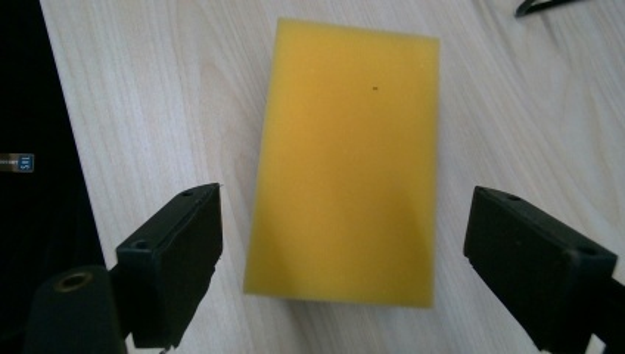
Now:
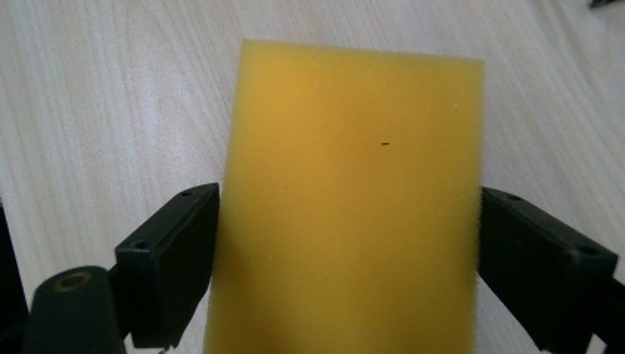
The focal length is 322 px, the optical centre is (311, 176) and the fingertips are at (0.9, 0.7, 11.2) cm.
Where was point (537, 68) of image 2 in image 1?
[480, 56]
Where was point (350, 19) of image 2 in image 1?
[347, 15]
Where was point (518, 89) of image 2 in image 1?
[467, 69]
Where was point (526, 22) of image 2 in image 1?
[473, 24]
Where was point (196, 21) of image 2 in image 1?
[232, 10]
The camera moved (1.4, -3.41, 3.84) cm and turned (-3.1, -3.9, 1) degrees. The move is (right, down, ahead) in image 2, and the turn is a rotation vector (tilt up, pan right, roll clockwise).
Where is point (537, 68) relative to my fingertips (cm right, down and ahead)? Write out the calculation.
Match in image 1: (480, 56)
Lens distortion: small
With the camera's turn undone = (480, 56) rotated by (3.1, 3.9, -1) degrees = (511, 27)
Disparity in y = 27 − 68 = -41 px
Pixels from centre = 27 − 176 = -149 px
Depth = (focal length × move down − pixels from centre × move ahead) / disparity = (322 × (-3.41) − (-149) × 3.84) / (-41) = (-1098.02 − (-572.16)) / (-41) = -525.86 / (-41) = 12.8 cm
Right of the camera = (x − centre x) × depth / focal length = (537 − 311) × 12.8 / 322 = 9.0 cm
Down from the camera = (y − centre y) × depth / focal length = (68 − 176) × 12.8 / 322 = -4.3 cm
From the fingertips = (right, down, depth) − fingertips = (9.0, -4.3, 12.8) − (0.9, 0.7, 11.2) = (8.1, -5.0, 1.6) cm
Would the fingertips close on that exact spot? no
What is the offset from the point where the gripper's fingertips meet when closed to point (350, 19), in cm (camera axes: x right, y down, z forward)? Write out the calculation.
Match in image 1: (347, 15)
Lens distortion: small
With the camera's turn undone = (347, 15) rotated by (3.1, 3.9, -1) degrees = (368, -10)
Disparity in y = -10 − 19 = -29 px
Pixels from centre = -10 − 176 = -186 px
Depth = (focal length × move down − pixels from centre × move ahead) / disparity = (322 × (-3.41) − (-186) × 3.84) / (-29) = (-1098.02 − (-714.24)) / (-29) = -383.78 / (-29) = 13.2 cm
Right of the camera = (x − centre x) × depth / focal length = (350 − 311) × 13.2 / 322 = 1.6 cm
Down from the camera = (y − centre y) × depth / focal length = (19 − 176) × 13.2 / 322 = -6.4 cm
From the fingertips = (right, down, depth) − fingertips = (1.6, -6.4, 13.2) − (0.9, 0.7, 11.2) = (0.7, -7.1, 2.0) cm
Would the fingertips close on that exact spot? no
